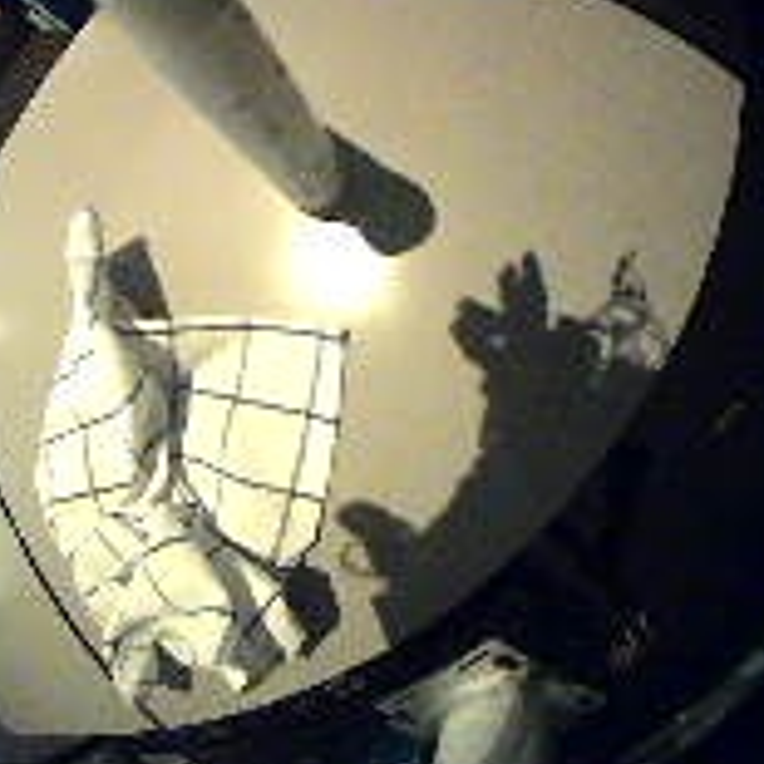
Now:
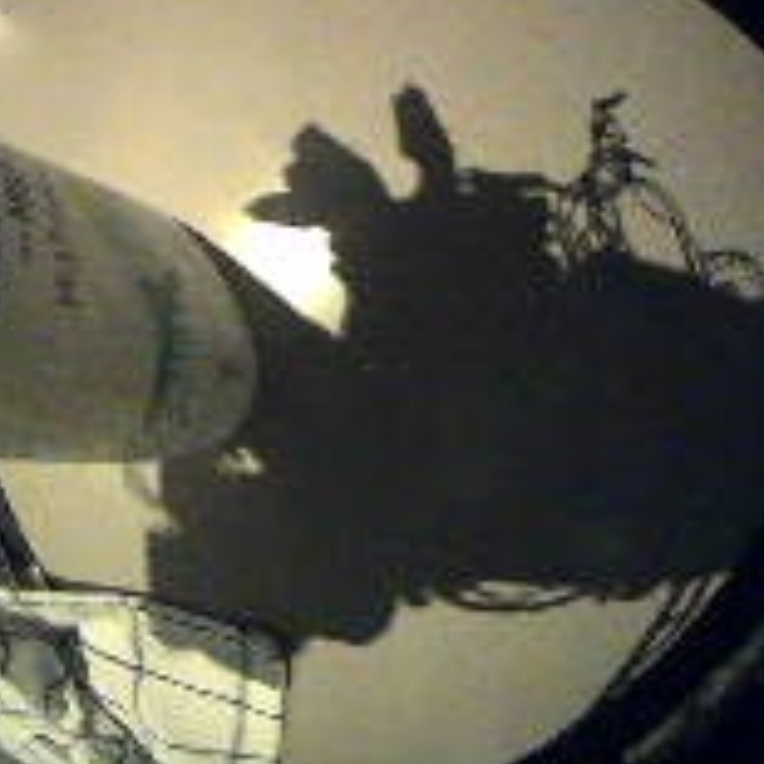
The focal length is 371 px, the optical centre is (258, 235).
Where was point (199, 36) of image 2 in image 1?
[313, 30]
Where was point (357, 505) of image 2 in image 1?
[385, 232]
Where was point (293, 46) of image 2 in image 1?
[362, 37]
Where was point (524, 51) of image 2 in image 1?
[476, 39]
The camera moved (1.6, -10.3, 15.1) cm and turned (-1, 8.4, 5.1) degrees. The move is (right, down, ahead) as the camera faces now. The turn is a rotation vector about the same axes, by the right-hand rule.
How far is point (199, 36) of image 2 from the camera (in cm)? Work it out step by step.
In image 1: (313, 30)
Lens distortion: too large to triangulate
Estimated depth ≈ 17.5 cm
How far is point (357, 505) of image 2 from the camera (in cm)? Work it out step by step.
In image 1: (385, 232)
Lens distortion: too large to triangulate
Estimated depth ≈ 10.4 cm
